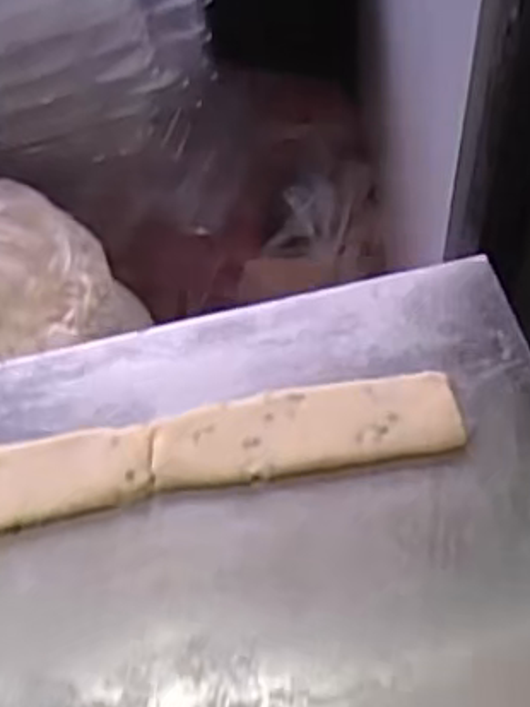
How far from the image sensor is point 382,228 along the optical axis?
1.278 metres

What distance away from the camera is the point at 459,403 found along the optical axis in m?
0.628

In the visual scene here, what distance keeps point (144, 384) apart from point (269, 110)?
2.440 ft

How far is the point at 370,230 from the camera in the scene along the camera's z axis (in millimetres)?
1262

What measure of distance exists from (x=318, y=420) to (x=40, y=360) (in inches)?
7.89

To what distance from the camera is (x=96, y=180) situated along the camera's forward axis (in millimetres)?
1075

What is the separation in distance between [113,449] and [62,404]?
0.058 m

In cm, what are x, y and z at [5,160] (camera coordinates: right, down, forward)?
(-27.4, -20.5, 102.5)

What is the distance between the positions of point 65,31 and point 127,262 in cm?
29.7

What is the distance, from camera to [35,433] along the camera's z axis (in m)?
0.638

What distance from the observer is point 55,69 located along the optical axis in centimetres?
95.2

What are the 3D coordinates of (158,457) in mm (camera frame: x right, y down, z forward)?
(-68, 66, 611)

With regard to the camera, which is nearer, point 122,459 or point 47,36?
point 122,459

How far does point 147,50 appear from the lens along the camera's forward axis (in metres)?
0.946

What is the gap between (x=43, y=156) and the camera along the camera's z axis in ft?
3.389

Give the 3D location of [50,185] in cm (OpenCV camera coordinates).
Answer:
(-23.9, -18.6, 107.5)

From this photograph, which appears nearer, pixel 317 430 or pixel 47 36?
pixel 317 430

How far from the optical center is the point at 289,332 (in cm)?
67.4

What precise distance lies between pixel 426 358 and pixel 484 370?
0.129 ft

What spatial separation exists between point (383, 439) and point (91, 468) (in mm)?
186
